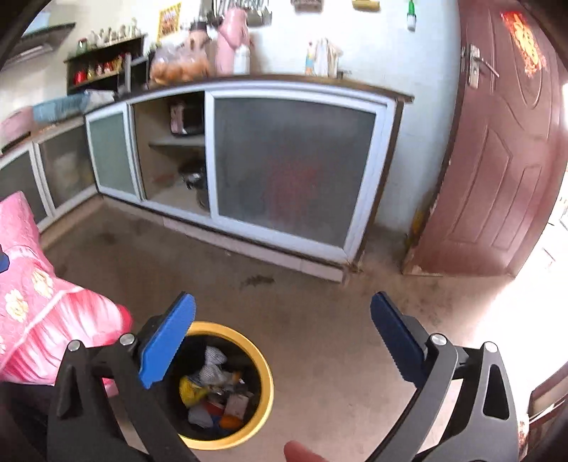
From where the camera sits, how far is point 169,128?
1042 mm

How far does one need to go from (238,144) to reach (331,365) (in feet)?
2.617

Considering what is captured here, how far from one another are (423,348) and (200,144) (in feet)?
3.497

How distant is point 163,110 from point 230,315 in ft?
3.602

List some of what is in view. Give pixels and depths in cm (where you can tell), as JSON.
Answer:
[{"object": "bin", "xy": [227, 384], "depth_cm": 38.7}, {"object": "dark red panelled door", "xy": [504, 153]}]

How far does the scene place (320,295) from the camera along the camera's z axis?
0.830m

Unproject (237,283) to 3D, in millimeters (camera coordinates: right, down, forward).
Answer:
(-186, 207, 848)

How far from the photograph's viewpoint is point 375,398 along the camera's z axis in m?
0.482

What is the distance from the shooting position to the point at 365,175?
2.001ft

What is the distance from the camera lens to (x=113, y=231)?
1.018m

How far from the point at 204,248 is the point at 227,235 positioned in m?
0.146

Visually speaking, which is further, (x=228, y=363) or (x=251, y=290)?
(x=251, y=290)

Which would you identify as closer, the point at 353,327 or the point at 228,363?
the point at 228,363

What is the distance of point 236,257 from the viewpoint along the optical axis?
970 millimetres

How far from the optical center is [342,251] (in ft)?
2.595

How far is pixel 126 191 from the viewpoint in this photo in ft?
3.463

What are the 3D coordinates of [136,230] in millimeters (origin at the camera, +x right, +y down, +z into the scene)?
(-844, -3, 1049)

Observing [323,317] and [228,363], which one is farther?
[323,317]
